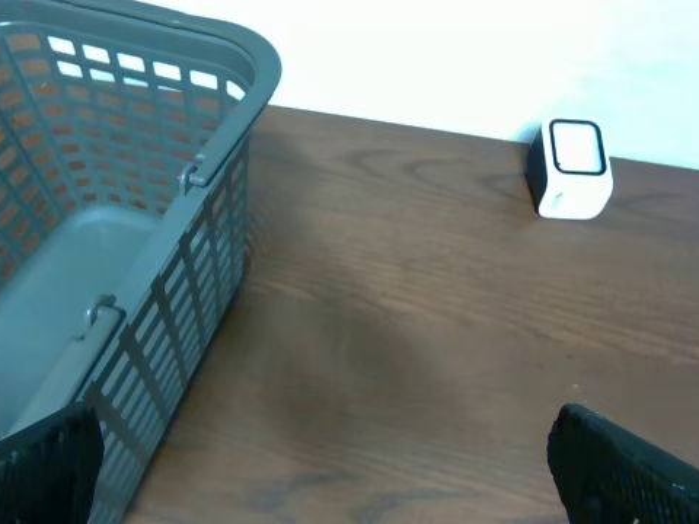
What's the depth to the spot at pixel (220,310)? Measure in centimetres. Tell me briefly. The spot at pixel (220,310) appears at a camera distance of 46.8 cm.
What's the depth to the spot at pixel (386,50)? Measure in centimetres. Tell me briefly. The spot at pixel (386,50) appears at a camera distance of 67.2 cm.
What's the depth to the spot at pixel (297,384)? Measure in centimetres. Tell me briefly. The spot at pixel (297,384) appears at a camera distance of 49.4 cm.
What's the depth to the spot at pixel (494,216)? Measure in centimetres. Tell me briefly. The spot at pixel (494,216) appears at a camera distance of 66.5 cm.
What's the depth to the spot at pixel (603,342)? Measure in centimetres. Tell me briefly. The spot at pixel (603,342) appears at a camera distance of 56.6 cm.
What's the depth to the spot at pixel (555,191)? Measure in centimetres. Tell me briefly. The spot at pixel (555,191) appears at a camera distance of 63.5 cm.
